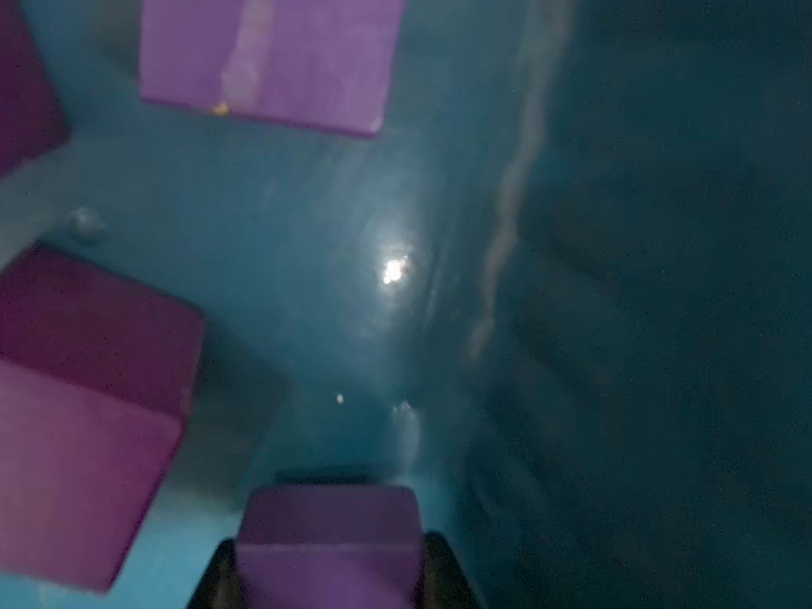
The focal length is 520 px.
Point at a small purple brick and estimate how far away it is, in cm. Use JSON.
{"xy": [328, 543], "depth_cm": 7.9}
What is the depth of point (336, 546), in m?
0.079
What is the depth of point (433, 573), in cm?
8.2
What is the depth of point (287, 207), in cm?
8.3
